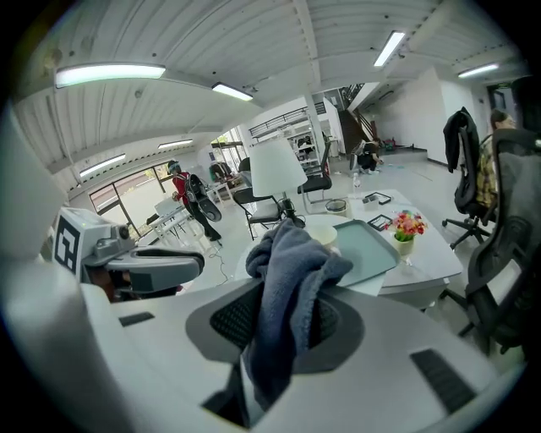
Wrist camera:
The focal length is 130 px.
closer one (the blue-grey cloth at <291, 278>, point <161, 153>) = the blue-grey cloth at <291, 278>
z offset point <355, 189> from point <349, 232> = 604 mm
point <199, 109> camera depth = 2279 mm
